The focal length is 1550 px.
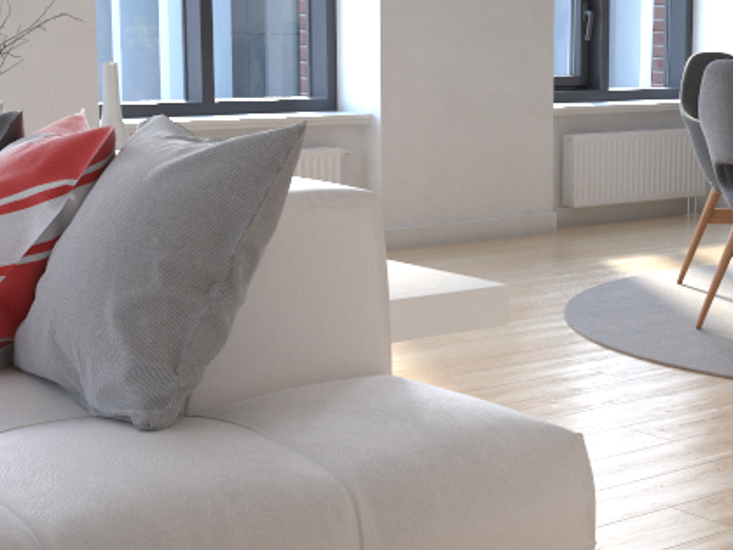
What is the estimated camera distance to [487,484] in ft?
7.01

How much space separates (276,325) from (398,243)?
442cm

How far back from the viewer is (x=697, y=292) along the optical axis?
5.68 m

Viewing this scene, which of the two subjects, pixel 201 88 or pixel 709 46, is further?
pixel 709 46

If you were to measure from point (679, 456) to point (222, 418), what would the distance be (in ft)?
5.11

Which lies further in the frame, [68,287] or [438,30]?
[438,30]

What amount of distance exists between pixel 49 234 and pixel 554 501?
0.91m

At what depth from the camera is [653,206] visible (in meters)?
8.00

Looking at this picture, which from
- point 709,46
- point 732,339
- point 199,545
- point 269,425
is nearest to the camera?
point 199,545

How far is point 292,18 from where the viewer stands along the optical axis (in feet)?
23.1

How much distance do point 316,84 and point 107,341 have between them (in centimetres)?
495

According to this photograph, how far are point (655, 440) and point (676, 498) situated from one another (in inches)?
18.2

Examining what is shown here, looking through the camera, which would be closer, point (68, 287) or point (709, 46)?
point (68, 287)

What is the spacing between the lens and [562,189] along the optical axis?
762 centimetres

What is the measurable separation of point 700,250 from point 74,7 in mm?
2853

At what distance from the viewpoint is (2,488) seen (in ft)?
6.48

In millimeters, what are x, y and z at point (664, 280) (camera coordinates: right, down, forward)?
(1161, 21, 5966)

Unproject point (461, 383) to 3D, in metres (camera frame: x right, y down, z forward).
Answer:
(0.27, 0.30, 4.34)

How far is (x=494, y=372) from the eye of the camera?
14.6ft

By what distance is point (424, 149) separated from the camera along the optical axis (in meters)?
6.95

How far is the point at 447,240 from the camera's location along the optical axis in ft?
23.2

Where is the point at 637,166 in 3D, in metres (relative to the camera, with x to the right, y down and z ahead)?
(1.38, -0.55, 7.77)

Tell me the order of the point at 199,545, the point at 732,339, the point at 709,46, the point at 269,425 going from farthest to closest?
the point at 709,46 → the point at 732,339 → the point at 269,425 → the point at 199,545
